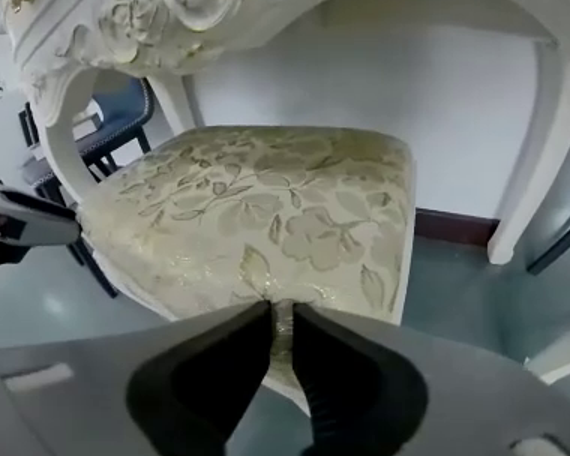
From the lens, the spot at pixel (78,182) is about 37.7 centimeters away.
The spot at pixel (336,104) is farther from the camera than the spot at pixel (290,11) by 38.5 centimeters.
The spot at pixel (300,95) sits 48.0 centimeters from the camera.
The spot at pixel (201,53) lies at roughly 10.2 centimeters from the camera.
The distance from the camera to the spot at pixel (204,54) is 10.3 centimeters.
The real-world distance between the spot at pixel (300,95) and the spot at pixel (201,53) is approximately 44.3 centimeters.
